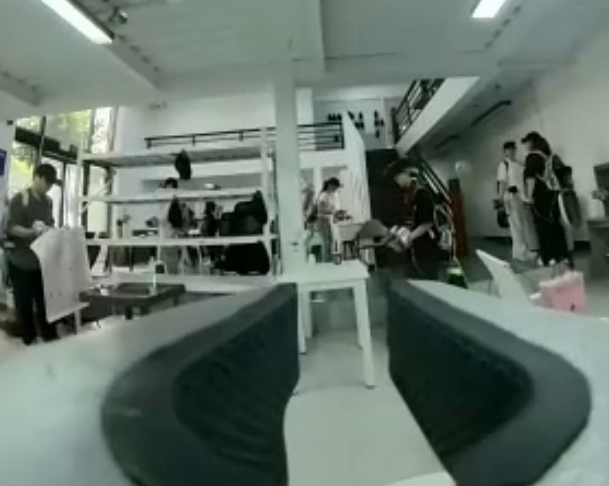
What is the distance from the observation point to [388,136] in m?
5.35

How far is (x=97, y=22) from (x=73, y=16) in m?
0.20

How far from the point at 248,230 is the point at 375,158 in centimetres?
307.6

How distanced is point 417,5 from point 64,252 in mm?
3759

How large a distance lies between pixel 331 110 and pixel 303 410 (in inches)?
186.39

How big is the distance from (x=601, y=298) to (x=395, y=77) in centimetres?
314.6

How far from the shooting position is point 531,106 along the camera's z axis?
3.90 m

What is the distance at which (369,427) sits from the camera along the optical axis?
6.102ft

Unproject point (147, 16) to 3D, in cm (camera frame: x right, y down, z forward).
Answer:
(-146.2, -185.8, 232.3)

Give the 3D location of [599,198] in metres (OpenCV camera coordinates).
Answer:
(3.420, -0.262, 3.056)

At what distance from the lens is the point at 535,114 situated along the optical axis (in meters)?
3.89

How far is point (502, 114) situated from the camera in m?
4.47

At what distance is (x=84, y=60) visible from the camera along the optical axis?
3.00m

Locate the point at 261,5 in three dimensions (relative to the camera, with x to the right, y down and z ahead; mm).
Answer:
(-415, -1923, 2260)

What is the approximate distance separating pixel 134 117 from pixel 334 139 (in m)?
4.03

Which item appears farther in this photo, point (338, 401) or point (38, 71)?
point (38, 71)

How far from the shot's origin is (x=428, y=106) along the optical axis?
4.42 m

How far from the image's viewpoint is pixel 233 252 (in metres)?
3.58

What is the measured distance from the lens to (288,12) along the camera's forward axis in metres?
2.37

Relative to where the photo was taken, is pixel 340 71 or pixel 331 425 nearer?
pixel 331 425
